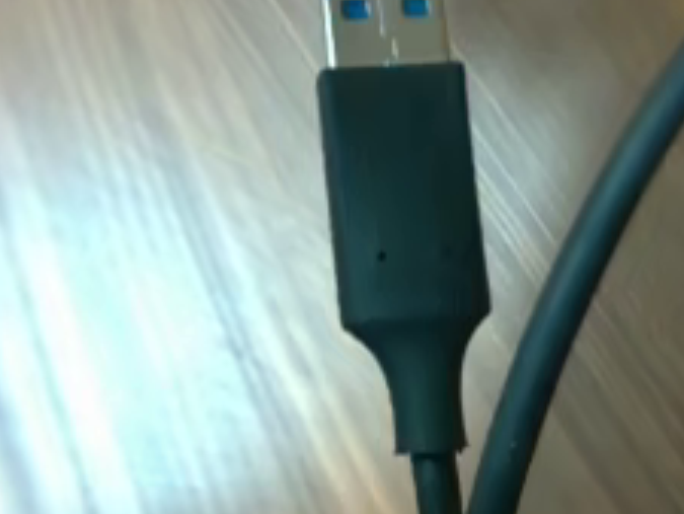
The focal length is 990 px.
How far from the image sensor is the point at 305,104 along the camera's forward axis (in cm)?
29.4

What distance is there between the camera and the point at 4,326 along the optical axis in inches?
12.90

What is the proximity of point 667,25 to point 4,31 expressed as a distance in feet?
0.727

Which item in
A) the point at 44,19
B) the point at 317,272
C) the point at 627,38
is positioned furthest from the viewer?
the point at 44,19

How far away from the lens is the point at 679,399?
9.26 inches

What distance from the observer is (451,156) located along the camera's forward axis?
96mm

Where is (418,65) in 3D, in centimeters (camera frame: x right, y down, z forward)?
(0.8, -1.9, 9.7)

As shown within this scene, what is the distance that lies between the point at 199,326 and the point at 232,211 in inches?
1.39

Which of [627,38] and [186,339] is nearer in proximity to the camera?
[627,38]

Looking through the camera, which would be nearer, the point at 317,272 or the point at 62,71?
the point at 317,272

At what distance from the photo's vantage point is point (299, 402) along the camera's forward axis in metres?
0.279

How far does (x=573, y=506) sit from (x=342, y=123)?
172mm

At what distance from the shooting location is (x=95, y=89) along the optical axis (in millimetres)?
328

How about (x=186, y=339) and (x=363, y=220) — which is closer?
(x=363, y=220)

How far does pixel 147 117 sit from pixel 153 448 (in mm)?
102

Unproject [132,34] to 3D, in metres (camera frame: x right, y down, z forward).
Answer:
(-0.066, -0.071, 0.325)

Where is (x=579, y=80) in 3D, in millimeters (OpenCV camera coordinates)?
(64, -47, 259)

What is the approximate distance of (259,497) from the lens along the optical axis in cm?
28.0

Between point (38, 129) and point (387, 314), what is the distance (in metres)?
0.264

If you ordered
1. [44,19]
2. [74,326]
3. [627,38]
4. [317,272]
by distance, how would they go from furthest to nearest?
1. [44,19]
2. [74,326]
3. [317,272]
4. [627,38]

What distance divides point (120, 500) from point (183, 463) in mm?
24

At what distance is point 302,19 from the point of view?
299 mm

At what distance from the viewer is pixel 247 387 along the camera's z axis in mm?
286
